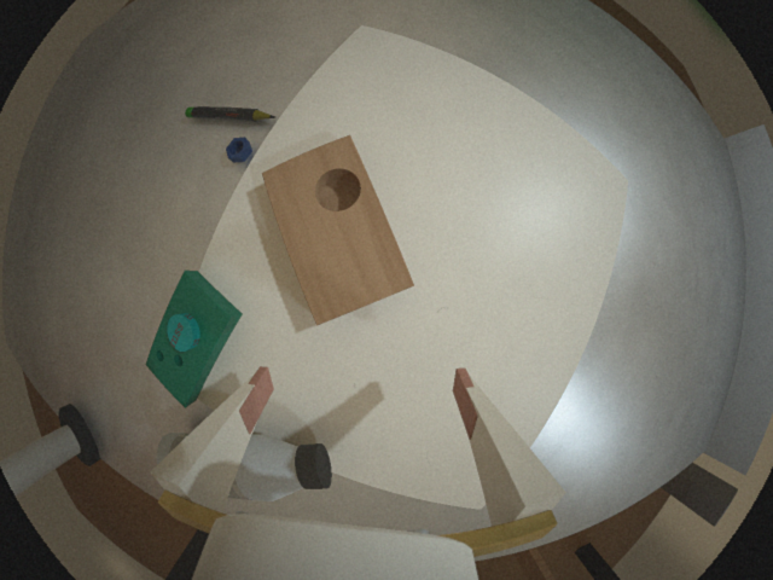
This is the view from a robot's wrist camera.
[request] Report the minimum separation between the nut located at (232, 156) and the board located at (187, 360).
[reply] 0.078 m.
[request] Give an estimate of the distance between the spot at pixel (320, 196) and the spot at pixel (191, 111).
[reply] 0.143 m.
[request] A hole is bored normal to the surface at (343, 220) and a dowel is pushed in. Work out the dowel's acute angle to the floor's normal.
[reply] 0°.
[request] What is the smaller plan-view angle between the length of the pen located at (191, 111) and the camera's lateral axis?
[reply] 18°.
